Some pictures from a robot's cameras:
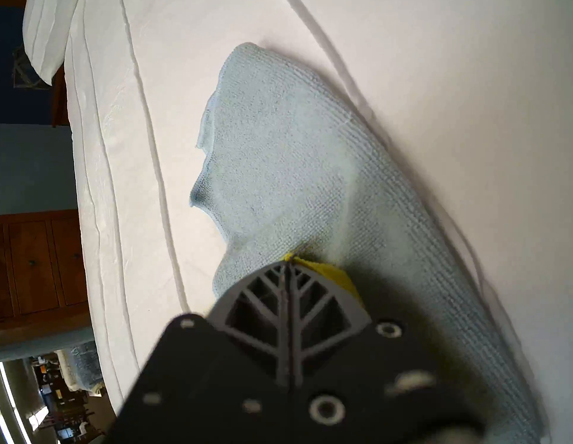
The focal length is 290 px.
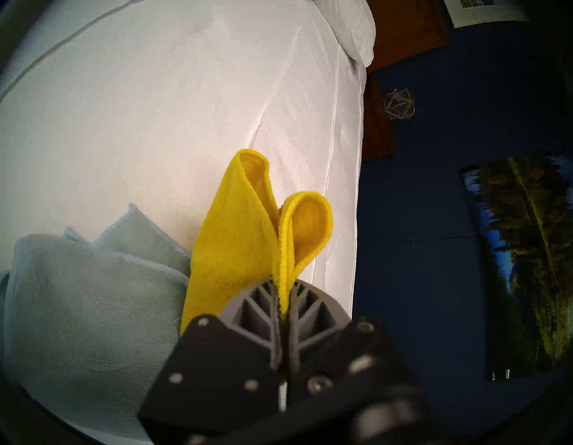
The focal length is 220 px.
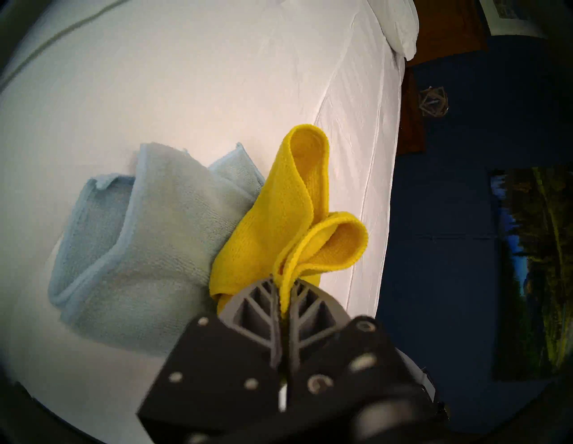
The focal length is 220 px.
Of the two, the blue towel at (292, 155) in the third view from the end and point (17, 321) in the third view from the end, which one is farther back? Point (17, 321) in the third view from the end is the more distant one.
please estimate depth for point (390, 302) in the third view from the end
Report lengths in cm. Looks like 12.5 centimetres.
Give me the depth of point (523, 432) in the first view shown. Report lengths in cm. I'd say 8.8 centimetres.
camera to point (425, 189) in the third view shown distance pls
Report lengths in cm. Point (425, 189) in the third view shown sits about 138.5 centimetres away.
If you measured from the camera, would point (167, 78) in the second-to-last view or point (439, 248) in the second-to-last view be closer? Looks like point (167, 78) in the second-to-last view.
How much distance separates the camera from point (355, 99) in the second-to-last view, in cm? Its depth is about 87.4 centimetres.
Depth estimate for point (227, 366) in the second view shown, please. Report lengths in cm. Close to 5.9 centimetres.
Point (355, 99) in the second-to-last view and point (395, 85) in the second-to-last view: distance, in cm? roughly 95.2 centimetres
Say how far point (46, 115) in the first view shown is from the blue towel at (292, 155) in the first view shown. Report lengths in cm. It comes to 267.0 centimetres.
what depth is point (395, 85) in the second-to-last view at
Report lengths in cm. It's about 148.4 centimetres away.
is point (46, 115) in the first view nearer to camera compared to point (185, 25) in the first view no
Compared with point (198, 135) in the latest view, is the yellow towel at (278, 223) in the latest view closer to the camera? yes
